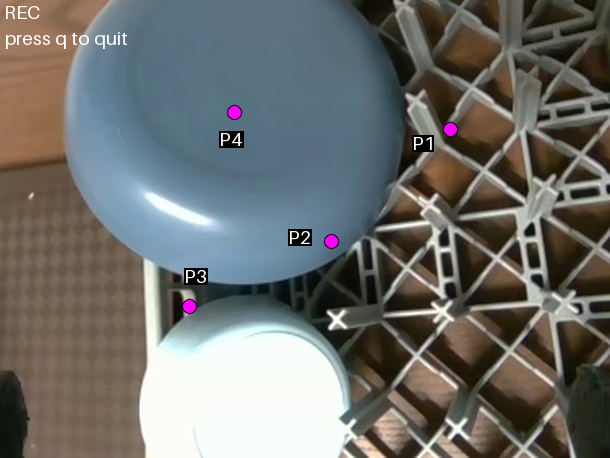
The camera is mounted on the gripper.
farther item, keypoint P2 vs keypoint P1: Keypoint P1.
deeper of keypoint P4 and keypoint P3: Keypoint P3.
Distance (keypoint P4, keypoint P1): 149 millimeters.
